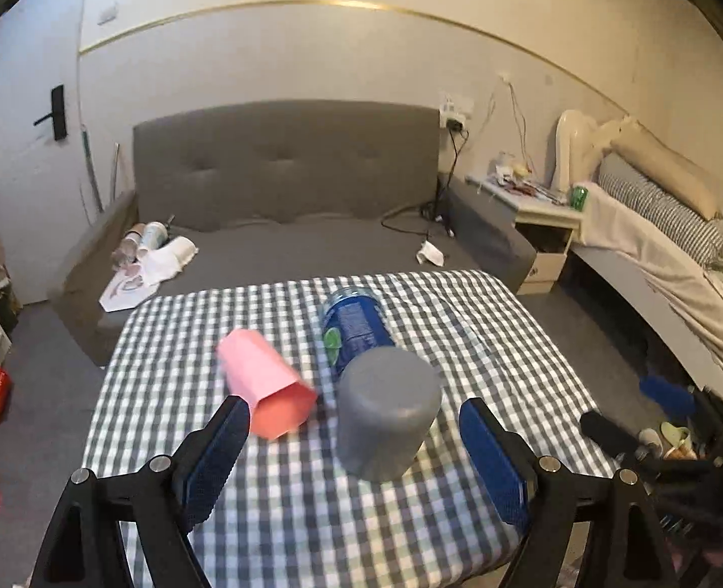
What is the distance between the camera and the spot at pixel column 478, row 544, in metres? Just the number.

0.174

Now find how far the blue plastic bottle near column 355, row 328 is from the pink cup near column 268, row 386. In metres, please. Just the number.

0.096

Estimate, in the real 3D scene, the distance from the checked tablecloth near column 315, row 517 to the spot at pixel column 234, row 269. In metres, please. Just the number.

0.751

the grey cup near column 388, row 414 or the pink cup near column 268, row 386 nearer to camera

grey cup

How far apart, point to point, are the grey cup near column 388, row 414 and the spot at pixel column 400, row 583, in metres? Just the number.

0.141

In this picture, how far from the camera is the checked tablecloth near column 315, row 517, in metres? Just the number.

0.192

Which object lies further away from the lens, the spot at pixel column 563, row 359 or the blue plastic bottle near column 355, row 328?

spot at pixel column 563, row 359

